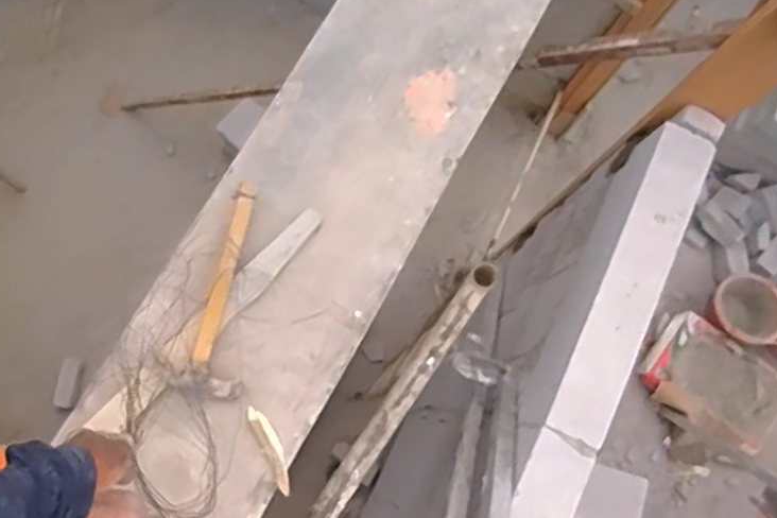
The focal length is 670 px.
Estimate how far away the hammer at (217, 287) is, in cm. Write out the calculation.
Edge pixels: (243, 181), (193, 391)
Real size across the line of sight: about 29.9 cm
Size in the image = sqrt((243 - 193)^2 + (391 - 181)^2) = 216 px
Distance from the camera = focal length * real size / size in the image = 670 * 29.9 / 216 = 92.7 cm
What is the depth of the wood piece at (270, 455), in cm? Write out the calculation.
Edge pixels: (249, 405), (289, 495)
Real size across the line of sight: about 13.3 cm
Size in the image = sqrt((289 - 249)^2 + (495 - 405)^2) = 98 px
Distance from the camera = focal length * real size / size in the image = 670 * 13.3 / 98 = 90.9 cm
